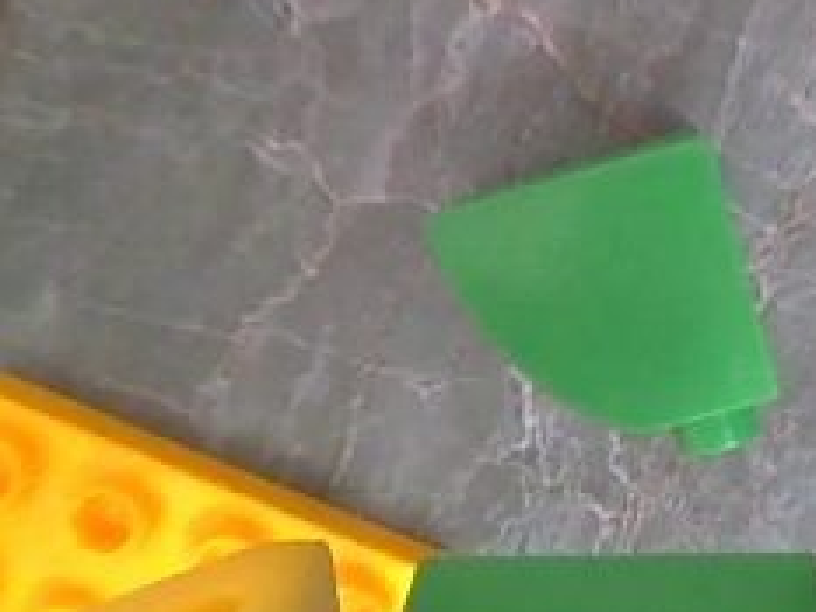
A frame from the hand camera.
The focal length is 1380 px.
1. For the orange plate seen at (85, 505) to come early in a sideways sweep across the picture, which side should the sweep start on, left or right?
left
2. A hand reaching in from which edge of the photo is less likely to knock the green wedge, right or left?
left
